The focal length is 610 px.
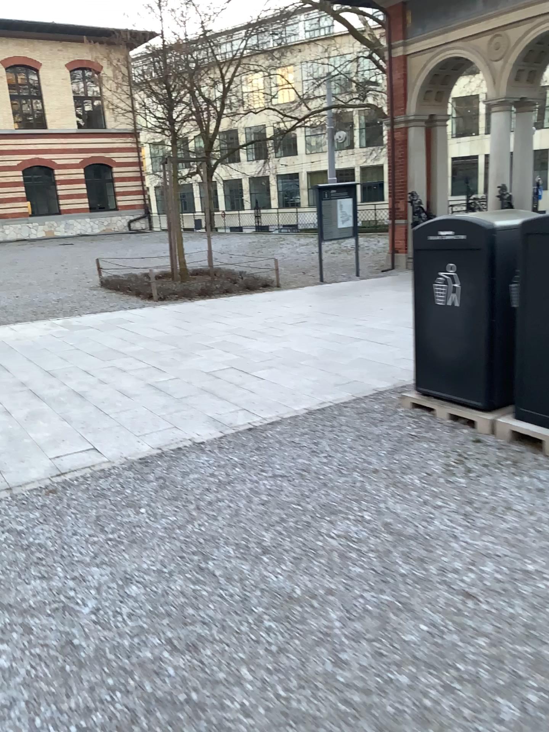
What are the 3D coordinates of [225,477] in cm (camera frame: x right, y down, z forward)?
(-28, 70, 353)

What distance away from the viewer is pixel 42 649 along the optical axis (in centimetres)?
218

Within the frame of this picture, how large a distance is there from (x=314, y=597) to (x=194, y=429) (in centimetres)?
209

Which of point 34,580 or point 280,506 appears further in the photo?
point 280,506

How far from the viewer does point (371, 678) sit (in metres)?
1.99

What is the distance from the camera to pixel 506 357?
4000 mm

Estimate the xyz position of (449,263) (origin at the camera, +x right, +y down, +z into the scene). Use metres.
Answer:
(1.16, -0.63, 3.99)

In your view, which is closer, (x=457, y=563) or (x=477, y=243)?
(x=457, y=563)

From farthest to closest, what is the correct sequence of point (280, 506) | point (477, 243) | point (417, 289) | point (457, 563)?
point (417, 289) > point (477, 243) > point (280, 506) > point (457, 563)

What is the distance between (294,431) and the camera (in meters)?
4.20

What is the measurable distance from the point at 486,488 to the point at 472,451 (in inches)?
19.1

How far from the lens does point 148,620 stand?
2.31 meters

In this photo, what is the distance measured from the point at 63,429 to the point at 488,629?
3.24 meters

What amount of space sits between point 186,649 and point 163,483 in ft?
4.65

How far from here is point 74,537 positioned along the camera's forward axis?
2.93 m

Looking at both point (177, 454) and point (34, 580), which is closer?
point (34, 580)

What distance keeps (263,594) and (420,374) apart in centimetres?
249

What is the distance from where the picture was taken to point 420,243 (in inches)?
163

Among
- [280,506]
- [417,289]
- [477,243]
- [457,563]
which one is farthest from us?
[417,289]

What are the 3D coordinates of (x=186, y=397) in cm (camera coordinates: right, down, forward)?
(-72, 32, 498)

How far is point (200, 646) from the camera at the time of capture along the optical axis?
2.16m

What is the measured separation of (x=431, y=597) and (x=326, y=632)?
0.46 metres

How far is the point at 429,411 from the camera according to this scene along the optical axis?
442 centimetres
